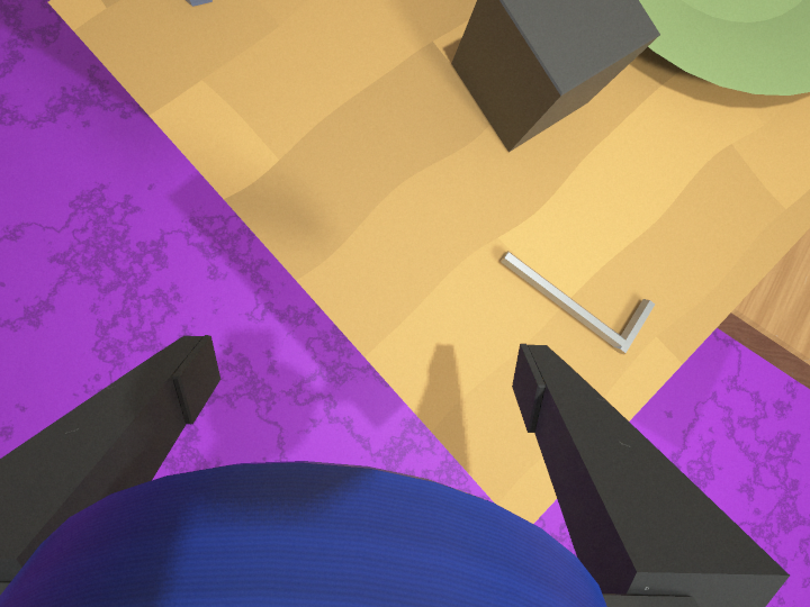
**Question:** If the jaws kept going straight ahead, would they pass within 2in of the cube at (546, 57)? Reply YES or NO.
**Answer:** NO.

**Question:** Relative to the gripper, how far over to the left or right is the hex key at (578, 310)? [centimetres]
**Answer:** 9.7 right

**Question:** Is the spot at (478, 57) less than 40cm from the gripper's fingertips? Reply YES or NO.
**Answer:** YES.

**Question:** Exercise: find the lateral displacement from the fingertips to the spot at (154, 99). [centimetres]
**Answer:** 10.2 left

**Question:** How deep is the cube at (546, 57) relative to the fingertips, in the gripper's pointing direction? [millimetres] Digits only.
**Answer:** 84

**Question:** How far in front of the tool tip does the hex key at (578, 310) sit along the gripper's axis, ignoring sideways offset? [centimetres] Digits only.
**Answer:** 7.8

